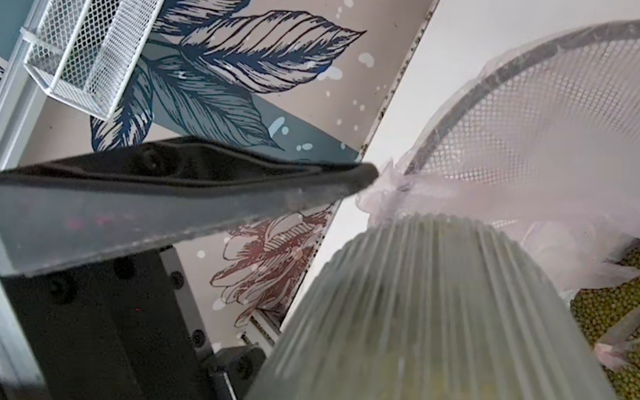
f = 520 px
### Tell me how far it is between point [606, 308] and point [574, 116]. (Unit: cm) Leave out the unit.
20.2

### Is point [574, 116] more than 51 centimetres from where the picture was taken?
no

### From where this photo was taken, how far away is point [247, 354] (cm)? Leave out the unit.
18.0

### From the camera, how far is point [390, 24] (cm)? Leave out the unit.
77.8

